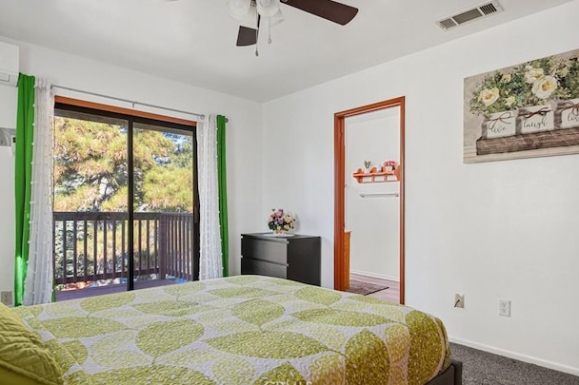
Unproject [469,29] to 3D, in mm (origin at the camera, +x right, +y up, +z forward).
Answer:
(1423, 1284, 2834)

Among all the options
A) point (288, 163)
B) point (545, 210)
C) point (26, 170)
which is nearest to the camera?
point (545, 210)

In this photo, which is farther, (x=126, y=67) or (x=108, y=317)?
(x=126, y=67)

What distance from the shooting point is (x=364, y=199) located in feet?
19.6

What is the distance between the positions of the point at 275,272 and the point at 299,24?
8.01ft

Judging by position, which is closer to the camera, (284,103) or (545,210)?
(545,210)

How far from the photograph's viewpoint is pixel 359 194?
6.05m

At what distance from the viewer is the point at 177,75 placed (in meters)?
3.88

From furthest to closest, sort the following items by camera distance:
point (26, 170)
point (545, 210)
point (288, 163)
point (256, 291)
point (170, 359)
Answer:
1. point (288, 163)
2. point (26, 170)
3. point (545, 210)
4. point (256, 291)
5. point (170, 359)

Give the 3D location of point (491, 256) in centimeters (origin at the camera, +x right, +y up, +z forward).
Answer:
(156, -49, 276)

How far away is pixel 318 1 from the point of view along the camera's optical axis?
6.51 ft

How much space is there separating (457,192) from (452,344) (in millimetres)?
1232

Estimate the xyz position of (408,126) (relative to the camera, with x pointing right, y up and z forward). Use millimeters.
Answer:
(1103, 611, 3336)

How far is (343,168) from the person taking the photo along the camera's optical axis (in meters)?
3.96

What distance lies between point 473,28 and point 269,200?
2946 mm

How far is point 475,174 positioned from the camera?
287 centimetres

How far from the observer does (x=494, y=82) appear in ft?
9.12

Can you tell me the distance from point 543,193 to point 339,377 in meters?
2.25

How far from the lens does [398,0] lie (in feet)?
7.92

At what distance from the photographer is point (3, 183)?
2.96 metres

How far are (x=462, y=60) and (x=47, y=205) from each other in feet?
12.3

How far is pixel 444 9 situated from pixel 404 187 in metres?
1.48

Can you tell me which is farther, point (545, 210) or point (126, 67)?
point (126, 67)
